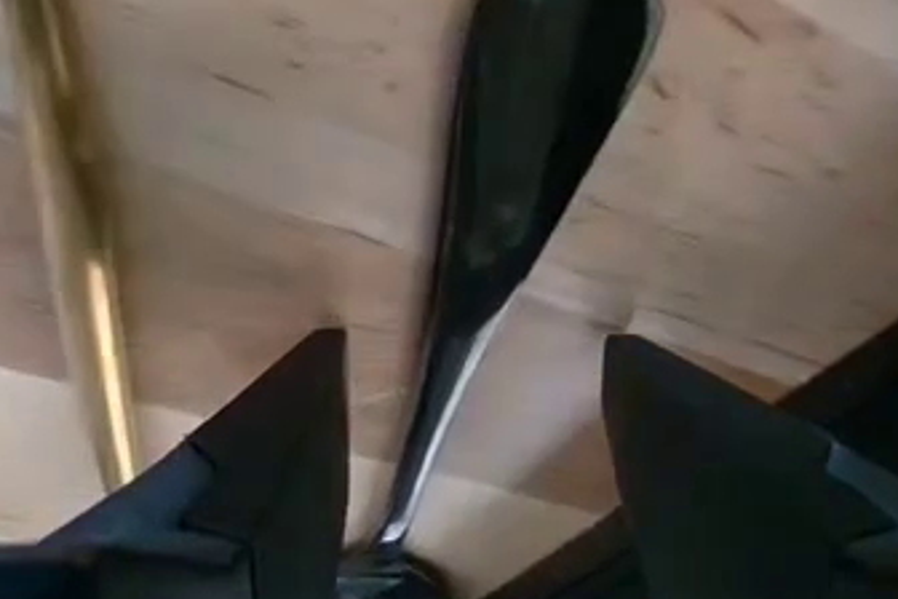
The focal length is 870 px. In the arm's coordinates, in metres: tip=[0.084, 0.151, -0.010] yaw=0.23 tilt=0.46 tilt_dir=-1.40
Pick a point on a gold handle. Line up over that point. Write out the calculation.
Gold handle: pixel (54, 81)
Where the gripper would land: (500, 344)
Gap right in the picture ≈ -0.045 m
Gap up in the picture ≈ 0.042 m
Picture right, in the arm's axes = (cos(yaw), sin(yaw)) = (cos(0.23), sin(0.23)) = (0.974, 0.228)
Picture up, in the arm's axes = (-sin(yaw), cos(yaw)) = (-0.228, 0.974)
Move = gap right × picture right + gap up × picture up = -0.045 × (0.974, 0.228) + 0.042 × (-0.228, 0.974) = (-0.053, 0.031) m
New position = tip + move = (0.084, 0.151) + (-0.053, 0.031) = (0.031, 0.182) m
Length of the move = √((-0.053)² + 0.031²) = 0.061 m
Lined up before moving (within 0.02 m)? 0.061 ≥ 0.02, so no
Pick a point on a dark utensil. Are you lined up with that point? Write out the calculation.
Dark utensil: pixel (565, 25)
Where the gripper would land: (500, 344)
Gap right in the picture ≈ 0.002 m
Gap up in the picture ≈ 0.048 m
Picture right, in the arm's axes = (cos(yaw), sin(yaw)) = (cos(0.23), sin(0.23)) = (0.974, 0.228)
Picture up, in the arm's axes = (-sin(yaw), cos(yaw)) = (-0.228, 0.974)
Move = gap right × picture right + gap up × picture up = 0.002 × (0.974, 0.228) + 0.048 × (-0.228, 0.974) = (-0.009, 0.047) m
New position = tip + move = (0.084, 0.151) + (-0.009, 0.047) = (0.075, 0.198) m
Length of the move = √((-0.009)² + 0.047²) = 0.048 m
Lined up (within 0.02 m)? 0.048 ≥ 0.02, so no
